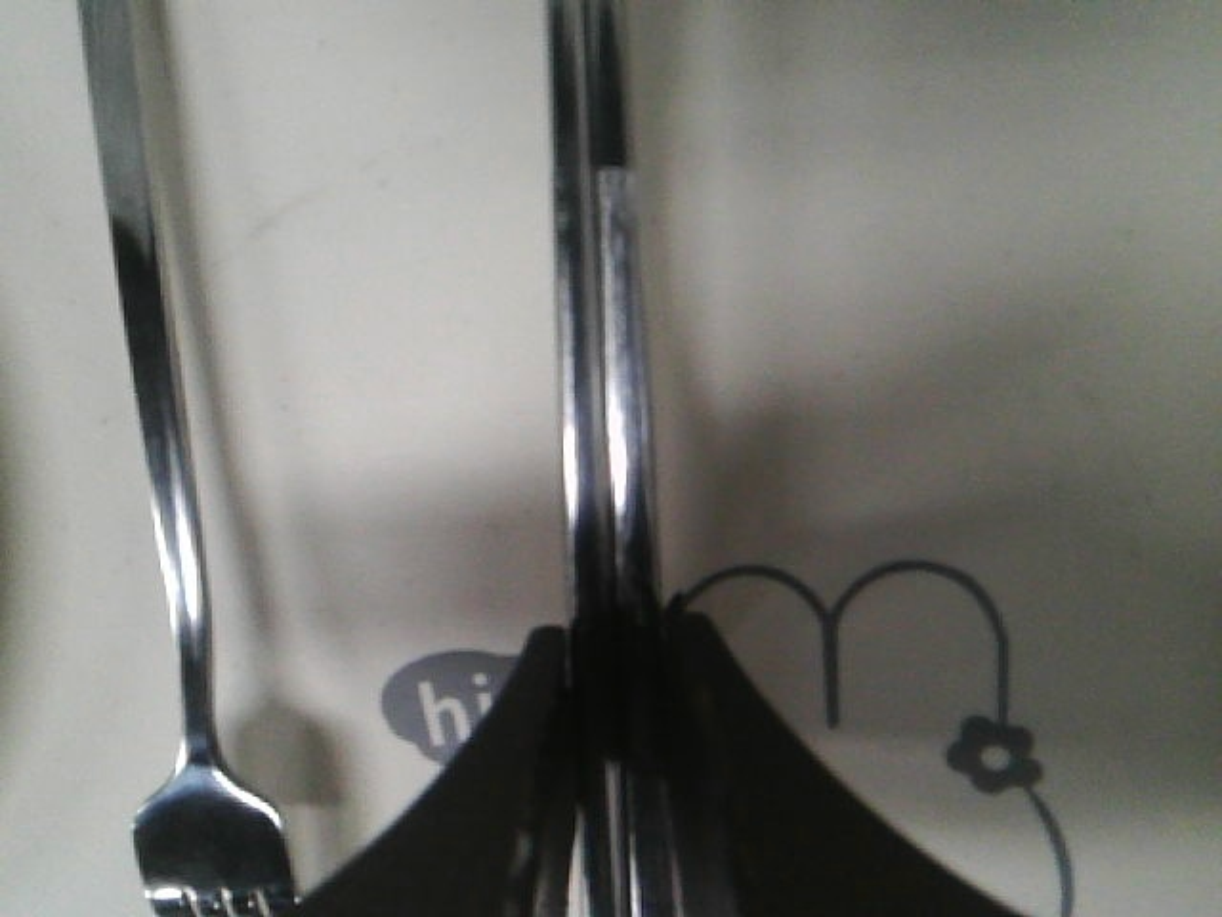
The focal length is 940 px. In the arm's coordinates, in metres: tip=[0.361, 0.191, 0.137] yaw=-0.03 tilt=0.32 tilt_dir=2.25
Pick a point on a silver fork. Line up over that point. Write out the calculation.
Silver fork: pixel (210, 839)
Spot straight below the gripper: (628, 694)
Gap right in the picture: about -0.060 m
Gap up in the picture: about -0.025 m
Picture right, in the arm's axes = (cos(yaw), sin(yaw)) = (cos(-0.03), sin(-0.03)) = (1.000, -0.030)
Picture up, in the arm's axes = (-sin(yaw), cos(yaw)) = (0.030, 1.000)
Move = gap right * picture right + gap up * picture up = -0.060 * (1.000, -0.030) + (-0.025) * (0.030, 1.000) = (-0.061, -0.023) m
Goal = tip + move = (0.361, 0.191) + (-0.061, -0.023) = (0.300, 0.168) m
Distance to move = sqrt((-0.061)^2 + (-0.023)^2) = 0.065 m
Lined up already (within 0.02 m)? 0.065 >= 0.02, so no
